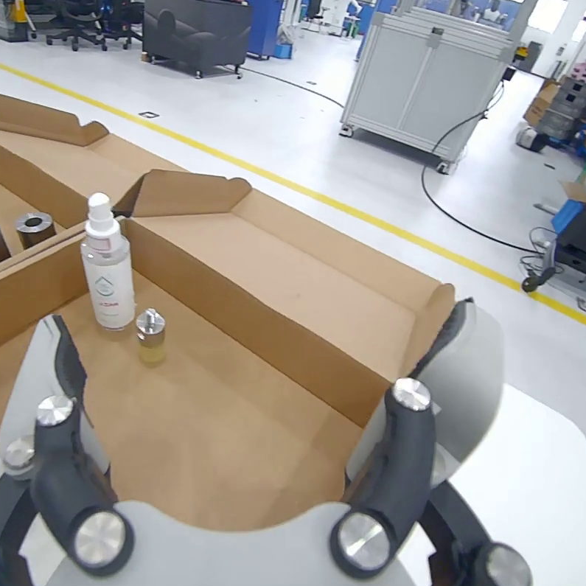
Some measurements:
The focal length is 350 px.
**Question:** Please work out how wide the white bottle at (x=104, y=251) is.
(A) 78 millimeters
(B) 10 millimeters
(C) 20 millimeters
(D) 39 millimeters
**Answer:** (D)

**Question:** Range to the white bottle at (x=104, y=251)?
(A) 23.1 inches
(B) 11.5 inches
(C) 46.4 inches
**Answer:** (B)

